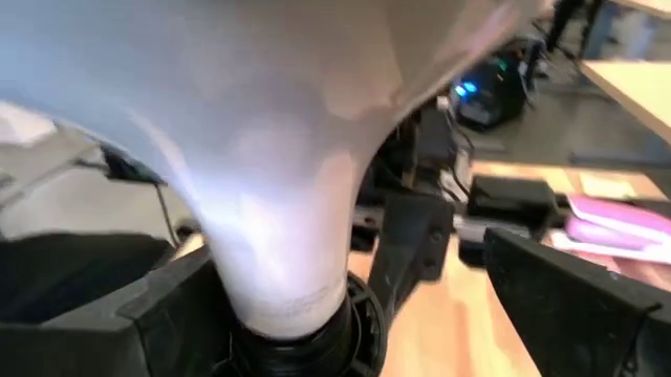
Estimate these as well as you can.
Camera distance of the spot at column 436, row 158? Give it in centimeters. 18.4
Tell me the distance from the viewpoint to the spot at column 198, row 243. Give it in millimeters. 581
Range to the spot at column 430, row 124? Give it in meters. 0.184
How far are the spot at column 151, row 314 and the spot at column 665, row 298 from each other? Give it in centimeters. 9.4
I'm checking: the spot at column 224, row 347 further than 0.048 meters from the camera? Yes
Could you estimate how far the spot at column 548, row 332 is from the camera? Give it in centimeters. 8.0
